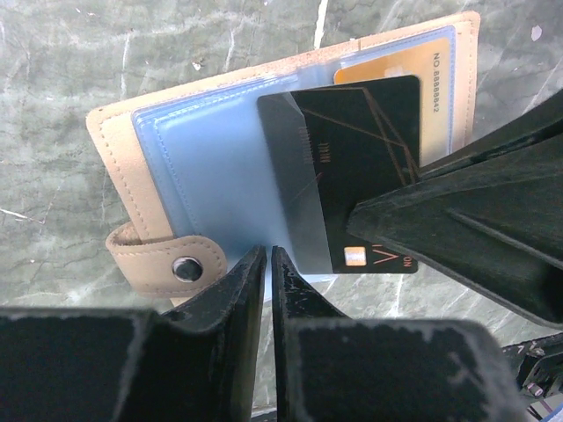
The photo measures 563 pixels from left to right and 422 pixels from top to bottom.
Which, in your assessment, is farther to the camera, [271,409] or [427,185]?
[271,409]

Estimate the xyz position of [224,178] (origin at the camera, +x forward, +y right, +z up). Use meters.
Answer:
(0.129, -0.021, 0.013)

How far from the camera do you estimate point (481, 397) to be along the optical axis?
1.20 inches

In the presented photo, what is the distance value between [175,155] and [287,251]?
6.4cm

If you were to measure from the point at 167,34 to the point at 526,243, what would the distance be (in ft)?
0.440

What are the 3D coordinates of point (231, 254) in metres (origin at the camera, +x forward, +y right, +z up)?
(0.144, -0.020, -0.017)

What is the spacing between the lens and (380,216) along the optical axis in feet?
0.421

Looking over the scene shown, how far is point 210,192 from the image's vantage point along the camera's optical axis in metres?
0.130

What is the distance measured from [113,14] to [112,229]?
2.86 inches

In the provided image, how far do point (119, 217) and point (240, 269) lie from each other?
5.2cm

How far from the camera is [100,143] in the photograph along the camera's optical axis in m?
0.110

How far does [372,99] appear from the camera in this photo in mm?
119

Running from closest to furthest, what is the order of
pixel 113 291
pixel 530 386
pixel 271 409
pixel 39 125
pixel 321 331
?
pixel 321 331 < pixel 39 125 < pixel 113 291 < pixel 271 409 < pixel 530 386

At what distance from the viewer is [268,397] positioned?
20.4 centimetres

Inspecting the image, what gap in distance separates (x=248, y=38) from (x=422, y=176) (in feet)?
0.261

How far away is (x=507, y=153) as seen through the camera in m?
0.110

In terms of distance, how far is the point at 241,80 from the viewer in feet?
0.398

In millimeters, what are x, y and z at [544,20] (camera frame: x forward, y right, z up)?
(165, 128, 93)

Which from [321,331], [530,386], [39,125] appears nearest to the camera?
[321,331]

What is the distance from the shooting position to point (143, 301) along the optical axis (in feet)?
0.480

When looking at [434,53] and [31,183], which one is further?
[434,53]

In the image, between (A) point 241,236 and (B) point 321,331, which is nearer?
(B) point 321,331

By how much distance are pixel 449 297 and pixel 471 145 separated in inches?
5.67
